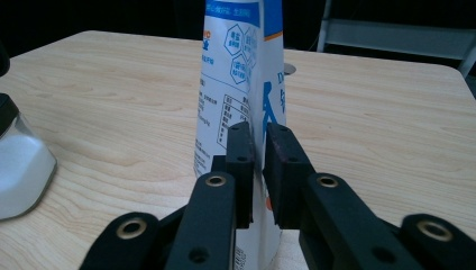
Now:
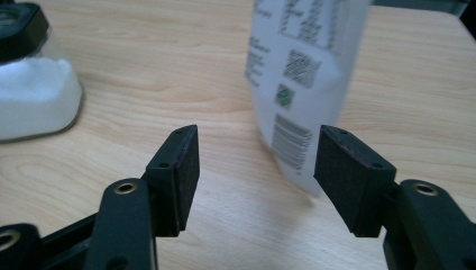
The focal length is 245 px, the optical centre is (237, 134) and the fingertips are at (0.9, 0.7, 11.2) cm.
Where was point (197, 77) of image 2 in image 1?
[169, 149]
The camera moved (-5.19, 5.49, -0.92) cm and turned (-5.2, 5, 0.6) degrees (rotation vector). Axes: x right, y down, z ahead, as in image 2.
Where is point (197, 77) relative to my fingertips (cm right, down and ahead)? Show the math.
Same point in image 1: (169, 149)
Lens distortion: small
With the camera's turn undone = (169, 149) rotated by (5.2, -5, -0.6) degrees = (146, 128)
Shift in x = 146 - 197 = -51 px
Pixels from centre = 146 - 237 = -91 px
Depth = (focal length * move right - pixels from centre * move ahead) / shift = (245 * (-5.19) - (-91) * (-0.92)) / (-51) = (-1271.55 - 83.72) / (-51) = -1355.27 / (-51) = 26.6 cm
Right of the camera: about -4.4 cm
Down from the camera: about -6.3 cm
From the fingertips = (right, down, depth) - fingertips = (-4.4, -6.3, 26.6) - (0.9, 0.7, 11.2) = (-5.3, -7.0, 15.4) cm
Between the fingers? no
